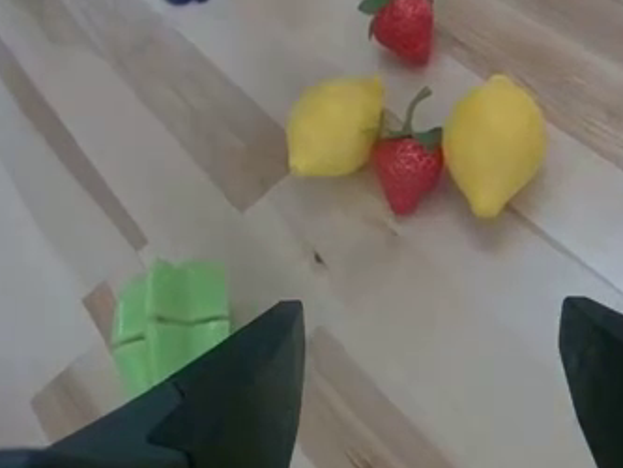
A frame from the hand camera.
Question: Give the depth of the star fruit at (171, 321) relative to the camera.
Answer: About 240 millimetres

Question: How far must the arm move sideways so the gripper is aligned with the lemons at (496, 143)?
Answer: Right 37 millimetres

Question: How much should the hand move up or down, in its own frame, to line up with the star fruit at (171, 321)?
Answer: Down 67 millimetres

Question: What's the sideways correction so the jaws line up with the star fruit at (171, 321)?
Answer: Left 92 millimetres

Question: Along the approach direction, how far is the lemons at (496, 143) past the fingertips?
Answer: About 142 millimetres

